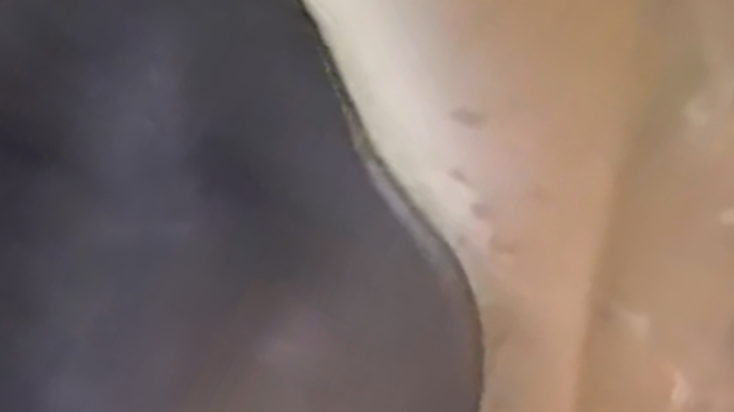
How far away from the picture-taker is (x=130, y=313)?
26.77 inches

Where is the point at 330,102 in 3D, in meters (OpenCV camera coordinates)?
(-0.019, -0.052, 0.734)

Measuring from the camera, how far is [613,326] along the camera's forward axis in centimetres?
71.8

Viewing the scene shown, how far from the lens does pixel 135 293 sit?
26.83 inches

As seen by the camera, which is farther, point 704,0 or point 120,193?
point 704,0

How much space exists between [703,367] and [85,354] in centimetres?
29.5

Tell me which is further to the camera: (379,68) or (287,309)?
(379,68)

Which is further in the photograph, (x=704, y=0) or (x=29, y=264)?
(x=704, y=0)

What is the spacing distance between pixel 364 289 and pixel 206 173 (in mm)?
97

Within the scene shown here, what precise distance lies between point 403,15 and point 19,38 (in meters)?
0.201

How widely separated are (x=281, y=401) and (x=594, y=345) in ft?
0.510

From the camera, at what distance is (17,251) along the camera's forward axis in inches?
26.97

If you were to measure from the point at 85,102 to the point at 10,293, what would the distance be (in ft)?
0.352

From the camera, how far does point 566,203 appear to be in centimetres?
74.0

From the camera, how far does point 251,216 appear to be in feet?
2.273

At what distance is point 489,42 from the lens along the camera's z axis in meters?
0.773

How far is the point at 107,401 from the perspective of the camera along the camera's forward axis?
0.676 m

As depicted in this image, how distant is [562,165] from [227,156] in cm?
17.0

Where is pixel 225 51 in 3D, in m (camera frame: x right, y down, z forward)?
(-0.072, -0.079, 0.743)

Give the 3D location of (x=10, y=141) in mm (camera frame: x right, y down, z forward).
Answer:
(-177, -32, 713)

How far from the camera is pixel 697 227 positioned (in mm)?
737
